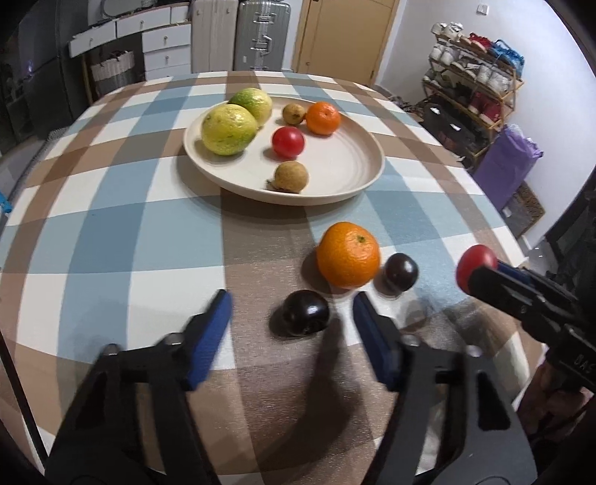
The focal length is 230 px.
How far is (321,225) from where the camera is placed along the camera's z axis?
0.175 metres

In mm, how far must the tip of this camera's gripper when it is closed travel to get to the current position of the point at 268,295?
15

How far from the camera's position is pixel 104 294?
0.110m

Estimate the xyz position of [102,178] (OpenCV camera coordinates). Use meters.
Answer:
(-0.194, -0.057, 0.171)

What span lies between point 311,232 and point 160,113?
0.944 ft

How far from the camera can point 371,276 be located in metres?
0.129

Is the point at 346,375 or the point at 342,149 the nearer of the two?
the point at 346,375

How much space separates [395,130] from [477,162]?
122.7cm

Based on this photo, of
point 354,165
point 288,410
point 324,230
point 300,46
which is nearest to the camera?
point 288,410

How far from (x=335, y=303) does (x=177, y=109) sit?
1.083ft

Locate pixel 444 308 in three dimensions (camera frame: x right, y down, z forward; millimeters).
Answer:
(121, 59, 144)

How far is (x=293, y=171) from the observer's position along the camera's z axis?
0.169 metres

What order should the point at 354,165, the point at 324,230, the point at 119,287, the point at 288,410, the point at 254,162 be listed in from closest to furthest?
1. the point at 288,410
2. the point at 119,287
3. the point at 324,230
4. the point at 254,162
5. the point at 354,165

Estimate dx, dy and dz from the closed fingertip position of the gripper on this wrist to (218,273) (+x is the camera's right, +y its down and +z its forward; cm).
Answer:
(-4.6, -1.0, 0.7)

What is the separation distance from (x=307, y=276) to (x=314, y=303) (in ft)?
0.112

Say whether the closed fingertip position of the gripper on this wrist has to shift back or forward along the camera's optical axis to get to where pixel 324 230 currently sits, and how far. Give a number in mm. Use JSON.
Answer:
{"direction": "forward", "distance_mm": 42}

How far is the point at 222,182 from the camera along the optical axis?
0.152 metres

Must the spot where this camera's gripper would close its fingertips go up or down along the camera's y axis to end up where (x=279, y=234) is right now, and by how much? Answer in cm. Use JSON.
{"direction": "up", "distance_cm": 3.4}

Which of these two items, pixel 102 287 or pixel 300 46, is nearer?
pixel 102 287

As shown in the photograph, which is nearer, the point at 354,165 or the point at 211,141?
the point at 211,141

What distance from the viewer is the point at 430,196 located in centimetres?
23.0

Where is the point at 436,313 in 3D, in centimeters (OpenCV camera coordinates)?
(11.0, 6.1, 14.1)

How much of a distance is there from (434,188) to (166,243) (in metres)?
0.289

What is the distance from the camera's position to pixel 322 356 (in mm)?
116

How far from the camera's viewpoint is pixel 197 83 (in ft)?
1.166

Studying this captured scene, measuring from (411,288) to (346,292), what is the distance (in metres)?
0.054

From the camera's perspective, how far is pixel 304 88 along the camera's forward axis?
1.264 feet
